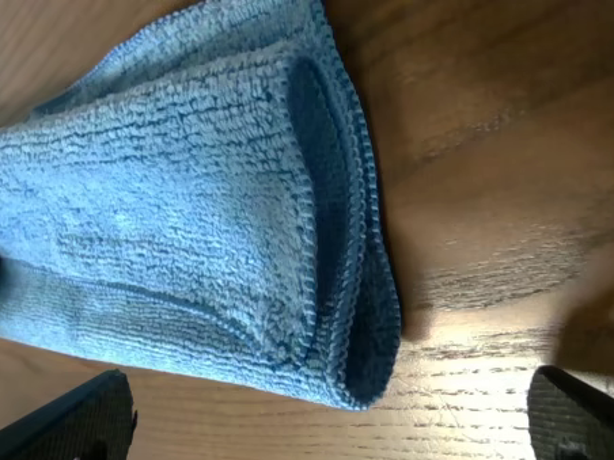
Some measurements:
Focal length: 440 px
**In the wrist cam view, is the cloth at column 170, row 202 up or down from where the gripper points, and by how much (mm)? A rough figure will do.**
To line the gripper up with the cloth in its own frame, it must move 26 mm up.

**The gripper must shift which way to line up with the cloth, left or right?**
With the gripper as reference, the cloth sits to the left.

**Approach-axis distance from fingertips to the cloth, please. Give it in mm. A rough figure will do.**
The approach depth from the fingertips to the cloth is about 57 mm.

